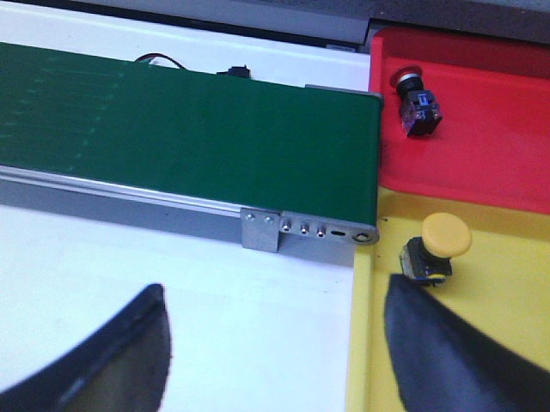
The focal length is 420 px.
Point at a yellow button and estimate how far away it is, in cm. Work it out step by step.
Location: (445, 235)
Endpoints: (422, 235), (470, 235)
Span in pixels = 470 − 422 = 48 px
Physical span ≈ 3.5 cm
Depth = focal length × physical span ÷ span in pixels = 420 × 3.5 ÷ 48 = 30.6 cm
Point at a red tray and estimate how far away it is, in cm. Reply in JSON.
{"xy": [485, 156], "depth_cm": 46.4}
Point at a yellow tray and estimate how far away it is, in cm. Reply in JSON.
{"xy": [497, 287], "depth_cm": 38.2}
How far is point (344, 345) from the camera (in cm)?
35.3
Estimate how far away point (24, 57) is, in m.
0.430
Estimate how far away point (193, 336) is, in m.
0.353
